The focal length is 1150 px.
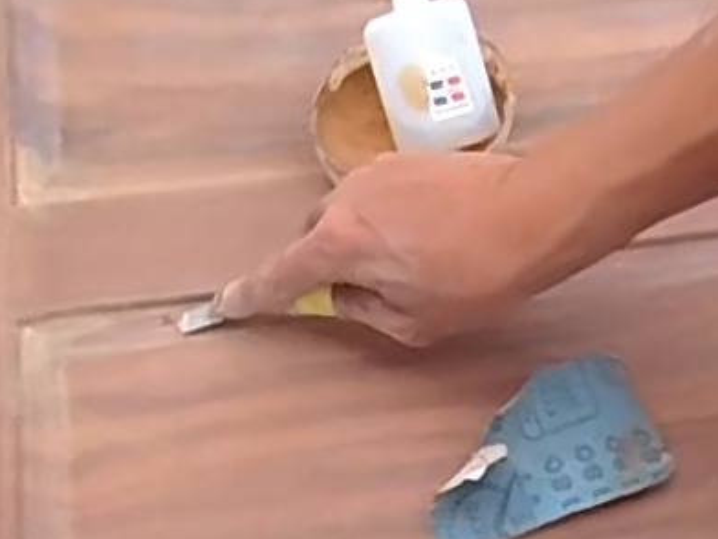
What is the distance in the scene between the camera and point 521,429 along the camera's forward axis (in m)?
0.531

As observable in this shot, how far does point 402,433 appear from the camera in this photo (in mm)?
530

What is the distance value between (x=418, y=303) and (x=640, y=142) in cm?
11.1

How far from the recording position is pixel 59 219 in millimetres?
582

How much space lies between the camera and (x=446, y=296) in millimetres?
458

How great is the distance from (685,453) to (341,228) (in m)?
0.195

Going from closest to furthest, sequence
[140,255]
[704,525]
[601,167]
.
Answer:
[601,167], [704,525], [140,255]

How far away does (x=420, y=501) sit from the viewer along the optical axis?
51.5cm

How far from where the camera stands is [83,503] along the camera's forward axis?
51.9 centimetres

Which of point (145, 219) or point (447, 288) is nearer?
point (447, 288)

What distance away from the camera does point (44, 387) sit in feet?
1.769

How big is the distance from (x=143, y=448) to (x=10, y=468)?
6.1cm

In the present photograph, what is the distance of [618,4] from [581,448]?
256 mm

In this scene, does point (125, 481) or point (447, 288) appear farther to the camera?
point (125, 481)

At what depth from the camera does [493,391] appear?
538 mm

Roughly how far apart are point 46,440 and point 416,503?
0.171m

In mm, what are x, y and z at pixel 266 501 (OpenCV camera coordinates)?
(-41, 104, 518)

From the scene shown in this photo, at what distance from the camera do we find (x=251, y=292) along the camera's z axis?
20.57 inches

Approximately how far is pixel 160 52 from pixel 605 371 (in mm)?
288

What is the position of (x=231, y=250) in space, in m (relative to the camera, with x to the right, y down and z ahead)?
(-0.062, -0.009, 0.568)

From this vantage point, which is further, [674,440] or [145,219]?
[145,219]

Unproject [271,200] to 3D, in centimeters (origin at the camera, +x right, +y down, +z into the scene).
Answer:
(-4.3, -3.4, 57.7)

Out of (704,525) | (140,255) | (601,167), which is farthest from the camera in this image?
(140,255)
